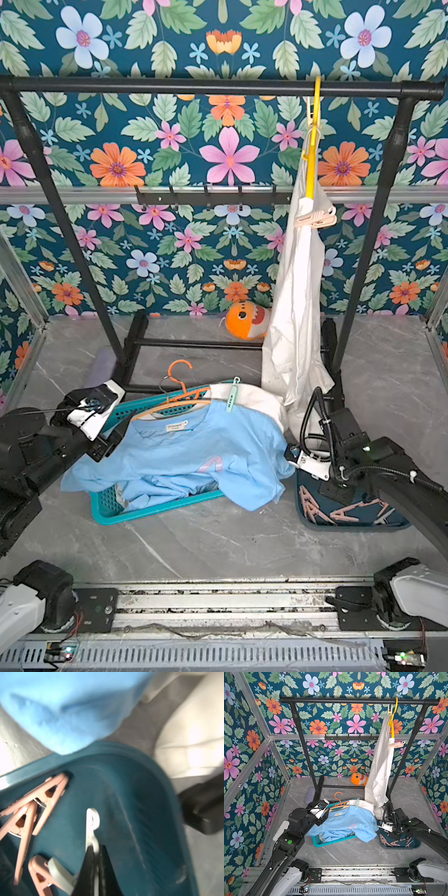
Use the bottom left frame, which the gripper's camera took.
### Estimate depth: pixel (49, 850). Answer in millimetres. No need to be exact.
Approximately 124 mm

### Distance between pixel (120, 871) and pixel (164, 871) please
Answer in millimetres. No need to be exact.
Approximately 53 mm

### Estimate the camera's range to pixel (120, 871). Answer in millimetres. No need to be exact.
Approximately 162 mm

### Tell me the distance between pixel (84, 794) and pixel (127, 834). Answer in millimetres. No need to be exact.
Approximately 70 mm

